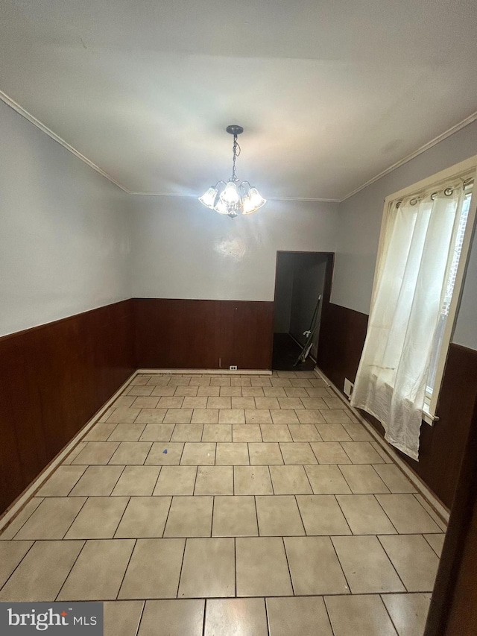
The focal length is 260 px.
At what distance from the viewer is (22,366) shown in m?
1.70

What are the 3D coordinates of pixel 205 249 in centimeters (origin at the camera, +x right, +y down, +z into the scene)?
(-46, -96, 363)

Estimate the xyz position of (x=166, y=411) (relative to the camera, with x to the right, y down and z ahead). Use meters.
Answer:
(-0.79, 1.03, 2.87)

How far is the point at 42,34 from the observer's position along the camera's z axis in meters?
1.11

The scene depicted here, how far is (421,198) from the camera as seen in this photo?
1.99m

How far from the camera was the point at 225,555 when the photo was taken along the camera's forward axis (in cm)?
144

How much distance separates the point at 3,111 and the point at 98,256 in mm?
1313

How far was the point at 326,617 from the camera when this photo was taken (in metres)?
1.20

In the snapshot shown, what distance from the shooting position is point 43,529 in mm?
1551

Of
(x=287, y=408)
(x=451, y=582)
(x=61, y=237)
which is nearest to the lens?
(x=451, y=582)

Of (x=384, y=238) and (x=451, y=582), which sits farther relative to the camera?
(x=384, y=238)

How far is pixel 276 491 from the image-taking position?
1.87 meters

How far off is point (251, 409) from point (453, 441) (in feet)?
5.91

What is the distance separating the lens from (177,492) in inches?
72.3

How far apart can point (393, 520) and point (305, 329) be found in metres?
3.69

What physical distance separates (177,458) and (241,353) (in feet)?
6.35

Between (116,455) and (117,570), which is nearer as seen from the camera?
(117,570)

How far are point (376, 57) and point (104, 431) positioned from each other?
323 centimetres

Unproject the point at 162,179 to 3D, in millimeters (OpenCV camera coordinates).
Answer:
(-869, -1577, 2967)

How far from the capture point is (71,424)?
2.26m

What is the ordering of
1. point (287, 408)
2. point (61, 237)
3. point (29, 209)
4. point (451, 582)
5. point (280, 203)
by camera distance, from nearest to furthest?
point (451, 582)
point (29, 209)
point (61, 237)
point (287, 408)
point (280, 203)

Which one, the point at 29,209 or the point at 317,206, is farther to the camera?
the point at 317,206

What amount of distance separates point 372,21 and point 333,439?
2757 mm
